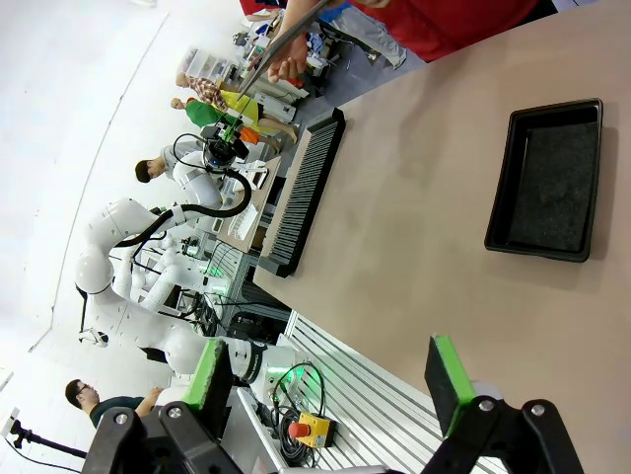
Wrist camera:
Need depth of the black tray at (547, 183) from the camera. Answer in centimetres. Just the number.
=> 34.8
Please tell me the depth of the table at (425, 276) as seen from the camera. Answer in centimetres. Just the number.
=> 51.2
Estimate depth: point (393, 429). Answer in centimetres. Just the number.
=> 63.8
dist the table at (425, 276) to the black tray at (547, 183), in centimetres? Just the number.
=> 23.0
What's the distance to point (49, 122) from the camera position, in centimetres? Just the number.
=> 372.2
